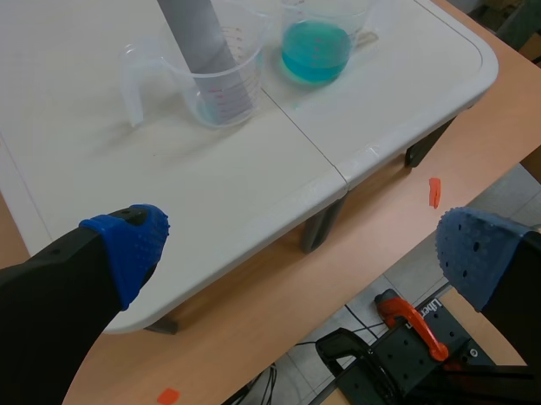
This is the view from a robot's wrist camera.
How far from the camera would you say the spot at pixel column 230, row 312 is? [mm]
488 millimetres
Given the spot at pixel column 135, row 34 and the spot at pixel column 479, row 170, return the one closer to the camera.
the spot at pixel column 135, row 34
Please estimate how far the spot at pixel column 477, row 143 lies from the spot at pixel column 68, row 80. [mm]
662 millimetres
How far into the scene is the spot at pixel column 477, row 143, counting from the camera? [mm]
635 millimetres
